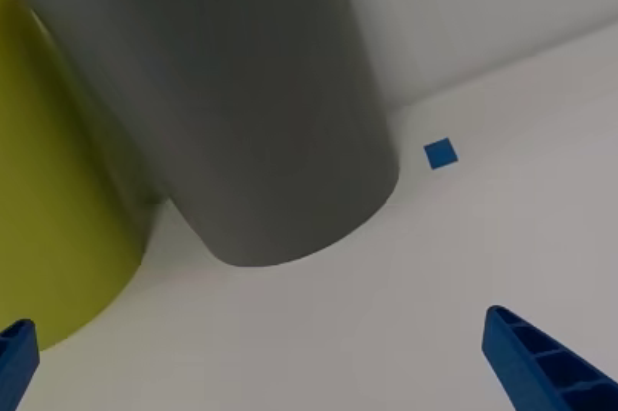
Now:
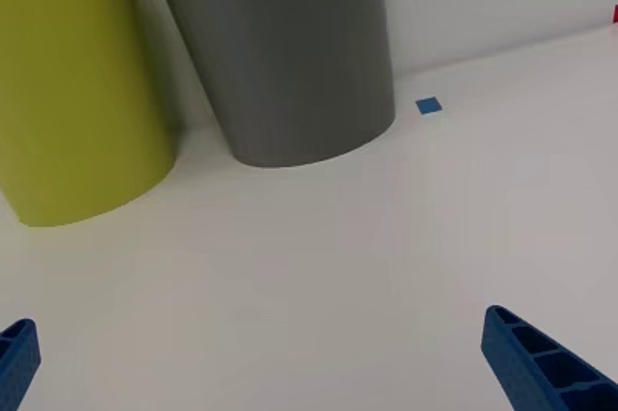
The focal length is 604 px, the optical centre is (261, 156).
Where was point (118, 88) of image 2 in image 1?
[49, 192]
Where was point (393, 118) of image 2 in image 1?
[396, 177]
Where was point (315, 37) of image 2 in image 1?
[274, 106]
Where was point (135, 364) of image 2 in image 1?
out of view
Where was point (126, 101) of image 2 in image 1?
[63, 205]
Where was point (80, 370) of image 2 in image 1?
out of view
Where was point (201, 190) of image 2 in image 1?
[168, 302]
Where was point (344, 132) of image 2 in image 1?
[333, 212]
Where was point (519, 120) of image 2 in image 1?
[560, 174]
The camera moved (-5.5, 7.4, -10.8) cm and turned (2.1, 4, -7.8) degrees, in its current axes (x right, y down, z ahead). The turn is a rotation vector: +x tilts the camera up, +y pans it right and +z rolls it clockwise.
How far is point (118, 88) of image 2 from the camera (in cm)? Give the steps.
In image 1: (49, 192)
Lens distortion: small
Corrected for the turn = (49, 192) rotated by (-2.1, -4, 7.8) degrees = (-5, 183)
Disparity in x = -5 - 118 = -123 px
Pixels from centre = -5 - 261 = -266 px
Depth = (focal length * move right - pixels from centre * move ahead) / disparity = (604 * (-5.5) - (-266) * (-10.8)) / (-123) = (-3322 - 2872.8) / (-123) = -6194.8 / (-123) = 50.4 cm
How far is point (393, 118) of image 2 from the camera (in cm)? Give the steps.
In image 1: (396, 177)
Lens distortion: small
Corrected for the turn = (396, 177) rotated by (-2.1, -4, 7.8) degrees = (347, 214)
Disparity in y = 214 - 118 = 96 px
Pixels from centre = 214 - 156 = 58 px
Depth = (focal length * move down - pixels from centre * move ahead) / disparity = (604 * 7.4 - 58 * (-10.8)) / 96 = (4469.6 - (-626.4)) / 96 = 5096 / 96 = 53.1 cm
